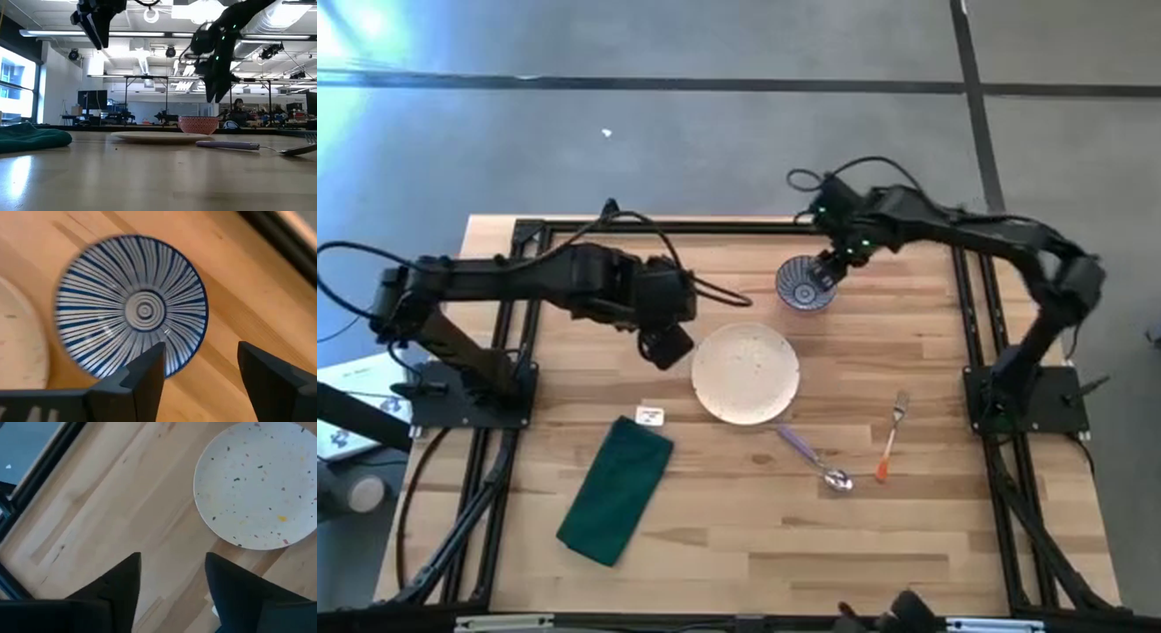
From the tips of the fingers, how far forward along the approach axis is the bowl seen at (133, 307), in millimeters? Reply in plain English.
Along where the gripper points, the separation between its tips and the bowl seen at (133, 307) is 87 millimetres.

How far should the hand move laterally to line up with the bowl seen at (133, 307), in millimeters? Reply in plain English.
Compared with the fingertips, the bowl seen at (133, 307) sits off to the side by 64 millimetres left.

